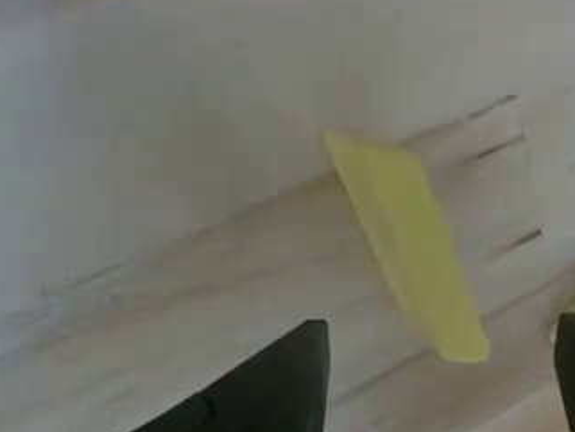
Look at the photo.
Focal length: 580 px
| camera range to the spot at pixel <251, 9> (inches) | 4 |
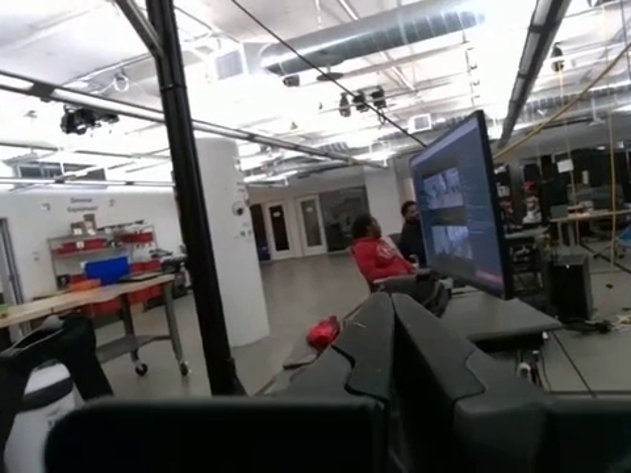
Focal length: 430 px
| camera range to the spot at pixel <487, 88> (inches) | 194 |
